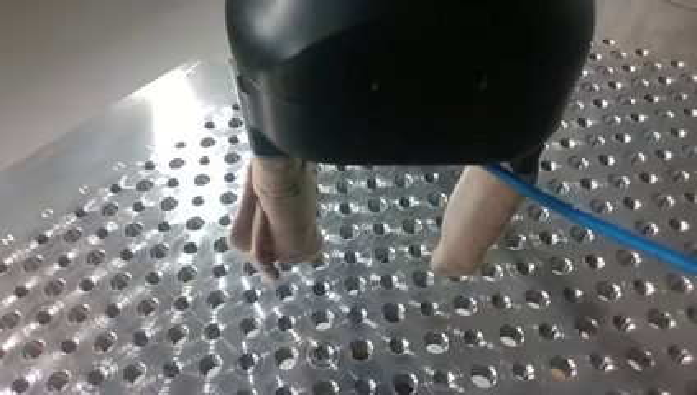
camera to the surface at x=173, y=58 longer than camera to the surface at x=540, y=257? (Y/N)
Y

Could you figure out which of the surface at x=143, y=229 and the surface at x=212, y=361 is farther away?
the surface at x=143, y=229

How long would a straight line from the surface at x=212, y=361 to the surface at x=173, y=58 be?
218 mm

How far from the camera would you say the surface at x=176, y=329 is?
199 mm

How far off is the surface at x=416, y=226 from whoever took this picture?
226 mm

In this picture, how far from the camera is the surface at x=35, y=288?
216 mm

